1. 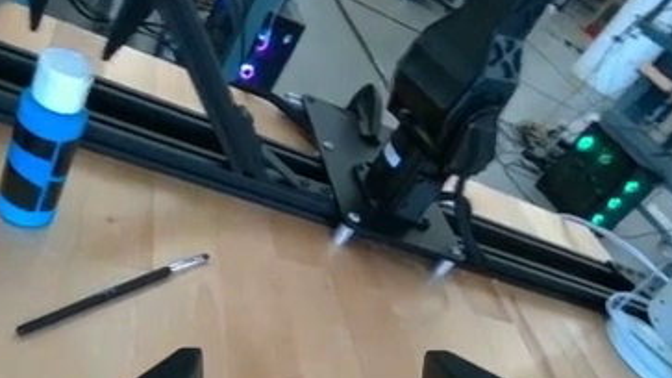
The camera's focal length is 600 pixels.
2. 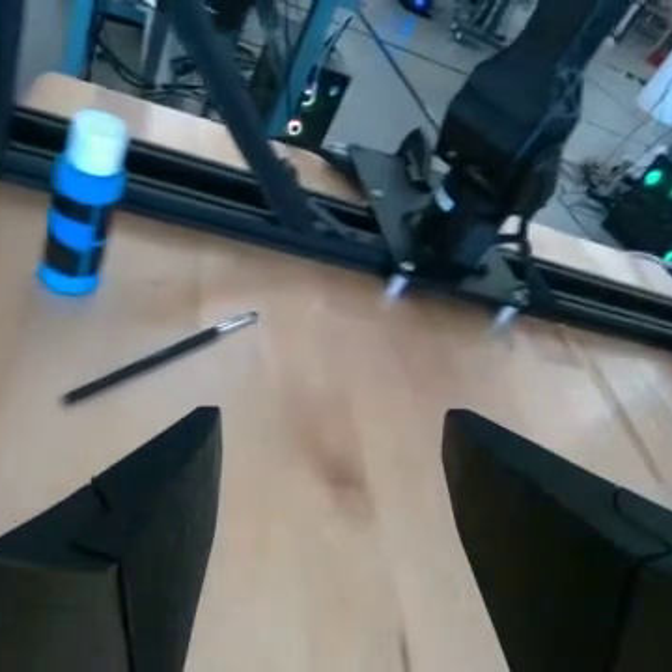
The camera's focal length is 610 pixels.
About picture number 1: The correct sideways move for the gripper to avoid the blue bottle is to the right.
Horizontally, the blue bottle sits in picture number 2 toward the left.
